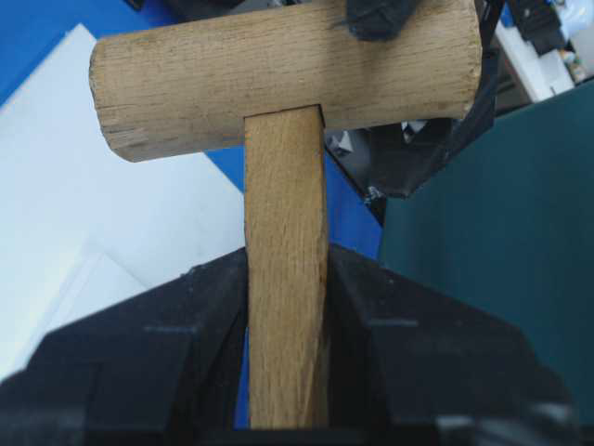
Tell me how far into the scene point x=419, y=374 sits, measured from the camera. 70 mm.
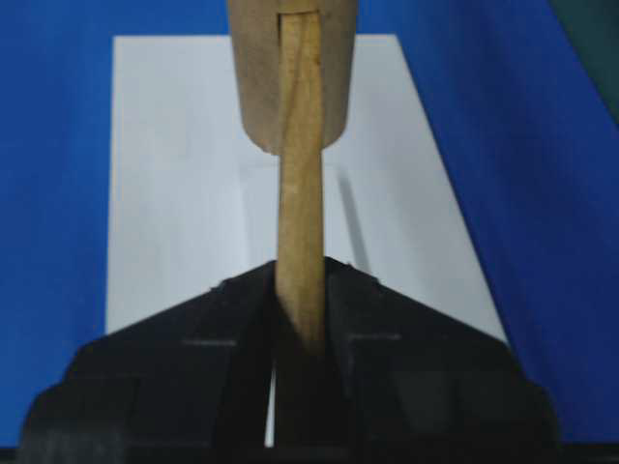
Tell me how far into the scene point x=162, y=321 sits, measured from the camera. 89 mm.
